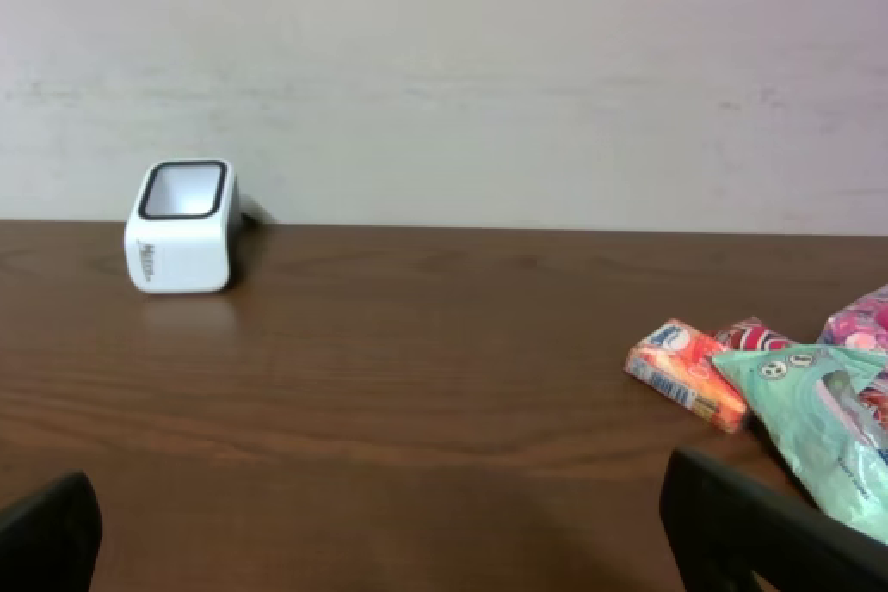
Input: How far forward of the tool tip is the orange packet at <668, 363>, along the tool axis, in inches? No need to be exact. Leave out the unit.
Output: 9
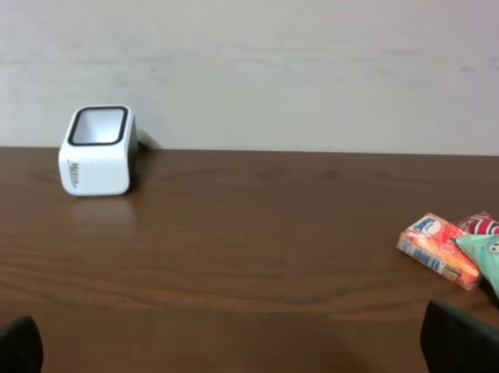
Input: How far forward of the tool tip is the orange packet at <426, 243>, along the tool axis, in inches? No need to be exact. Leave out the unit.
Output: 9
